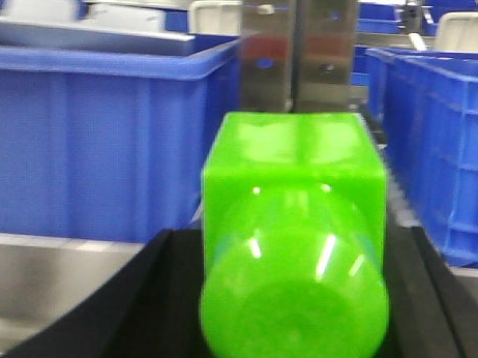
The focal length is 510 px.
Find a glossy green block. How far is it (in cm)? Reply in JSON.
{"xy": [295, 304], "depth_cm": 7.6}
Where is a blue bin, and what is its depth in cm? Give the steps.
Position in the image: (85, 144)
Edge pixels: (100, 53), (100, 239)
Size in the image = 239 - 53 = 186 px
Real size ≈ 14.9 cm
Distance from the camera = focal length × real size / size in the image = 510 × 14.9 / 186 = 40.9 cm
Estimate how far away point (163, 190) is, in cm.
40.1
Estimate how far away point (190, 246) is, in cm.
10.4
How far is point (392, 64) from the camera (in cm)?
79.5
